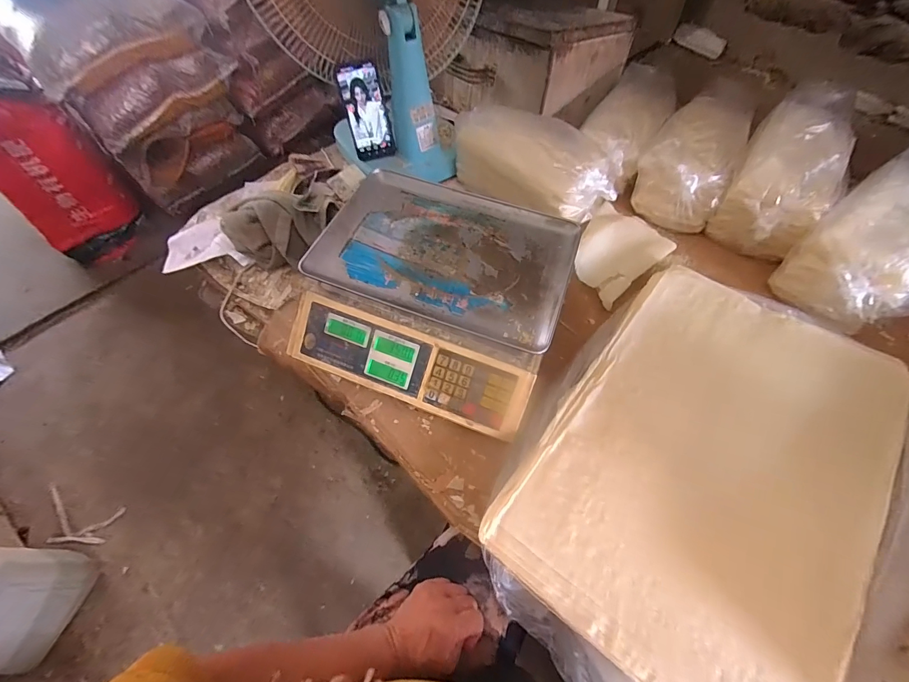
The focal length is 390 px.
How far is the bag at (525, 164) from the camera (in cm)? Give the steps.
Opposite edges: (455, 138), (615, 185)
Physical size across the view ≈ 29.9 cm
Size in the image = sqrt((615 - 455)^2 + (185 - 138)^2) = 167 px
Depth = focal length * physical size / size in the image = 390 * 29.9 / 167 = 69.8 cm
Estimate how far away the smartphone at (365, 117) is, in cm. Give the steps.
Opposite edges: (353, 64), (376, 158)
Physical size across the view ≈ 17.9 cm
Size in the image = sqrt((376 - 353)^2 + (158 - 64)^2) = 97 px
Depth = focal length * physical size / size in the image = 390 * 17.9 / 97 = 72.0 cm
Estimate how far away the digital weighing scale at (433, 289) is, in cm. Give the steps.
Opposite edges: (308, 247), (552, 338)
Physical size across the view ≈ 37.7 cm
Size in the image = sqrt((552 - 308)^2 + (338 - 247)^2) = 260 px
Depth = focal length * physical size / size in the image = 390 * 37.7 / 260 = 56.6 cm
